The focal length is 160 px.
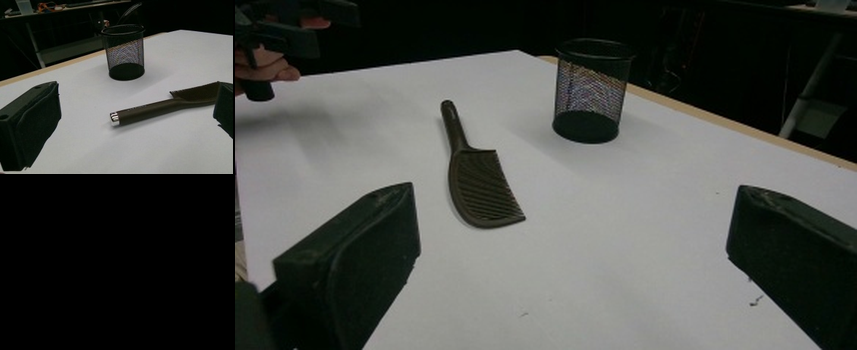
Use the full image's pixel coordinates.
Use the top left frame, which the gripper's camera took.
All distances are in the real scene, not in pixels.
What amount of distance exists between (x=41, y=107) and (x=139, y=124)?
0.167m

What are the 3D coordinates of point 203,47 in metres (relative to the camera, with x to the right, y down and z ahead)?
(0.265, -0.121, 0.463)

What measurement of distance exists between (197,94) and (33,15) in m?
1.069

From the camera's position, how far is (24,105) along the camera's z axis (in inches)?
2.63

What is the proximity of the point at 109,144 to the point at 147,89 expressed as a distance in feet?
0.451

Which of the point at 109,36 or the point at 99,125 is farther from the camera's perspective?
the point at 109,36

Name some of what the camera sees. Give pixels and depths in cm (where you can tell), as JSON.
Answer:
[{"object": "black mesh cup", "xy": [124, 51]}, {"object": "dark brown comb", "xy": [161, 105], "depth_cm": 22.7}]

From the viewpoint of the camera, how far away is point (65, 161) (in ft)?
0.610

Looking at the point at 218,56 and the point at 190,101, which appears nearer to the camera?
the point at 190,101

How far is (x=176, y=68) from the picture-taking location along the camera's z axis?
36.0cm

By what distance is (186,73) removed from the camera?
0.334 m

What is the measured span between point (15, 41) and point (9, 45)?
58 millimetres

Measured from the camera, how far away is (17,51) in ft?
5.408

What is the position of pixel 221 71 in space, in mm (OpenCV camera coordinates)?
(225, -34, 325)

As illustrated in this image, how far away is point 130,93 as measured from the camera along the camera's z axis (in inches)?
11.47

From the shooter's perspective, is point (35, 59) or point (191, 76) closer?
point (191, 76)

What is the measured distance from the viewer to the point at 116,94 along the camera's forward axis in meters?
0.295

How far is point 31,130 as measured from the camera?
6.8cm
